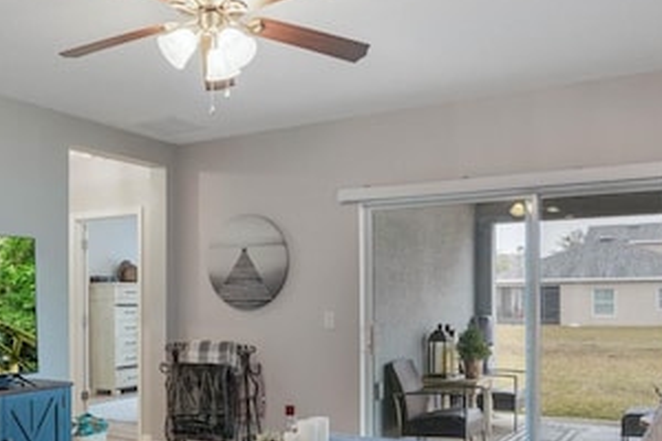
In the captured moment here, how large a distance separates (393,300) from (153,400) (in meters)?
2.22

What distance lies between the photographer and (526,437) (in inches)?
177

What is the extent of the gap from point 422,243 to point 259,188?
4.46 ft

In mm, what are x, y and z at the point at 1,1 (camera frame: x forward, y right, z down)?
(3049, -1449, -952)

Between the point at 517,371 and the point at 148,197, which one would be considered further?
the point at 148,197

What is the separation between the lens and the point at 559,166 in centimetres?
458

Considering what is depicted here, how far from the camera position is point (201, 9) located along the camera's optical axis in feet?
8.51

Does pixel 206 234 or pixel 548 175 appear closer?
pixel 548 175

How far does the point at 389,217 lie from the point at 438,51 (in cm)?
158

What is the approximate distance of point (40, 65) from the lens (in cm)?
387

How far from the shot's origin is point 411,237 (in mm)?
5185

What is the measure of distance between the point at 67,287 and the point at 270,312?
157cm

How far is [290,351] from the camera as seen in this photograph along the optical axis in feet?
17.5

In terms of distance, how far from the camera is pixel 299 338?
5.31 m

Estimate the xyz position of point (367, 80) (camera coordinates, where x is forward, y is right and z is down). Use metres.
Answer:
(4.36, 0.20, -0.82)

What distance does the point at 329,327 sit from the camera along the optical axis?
5.19 metres

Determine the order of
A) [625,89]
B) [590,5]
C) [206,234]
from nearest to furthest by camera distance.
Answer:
[590,5] < [625,89] < [206,234]

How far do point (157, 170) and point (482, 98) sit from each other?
2.68 meters

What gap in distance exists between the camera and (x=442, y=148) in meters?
4.92

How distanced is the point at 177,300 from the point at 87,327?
2296mm

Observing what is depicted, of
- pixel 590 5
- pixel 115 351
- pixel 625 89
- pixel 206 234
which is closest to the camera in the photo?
pixel 590 5

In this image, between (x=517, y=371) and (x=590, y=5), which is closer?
(x=590, y=5)

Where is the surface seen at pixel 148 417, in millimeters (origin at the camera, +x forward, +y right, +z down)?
(5683, -1555, 1683)
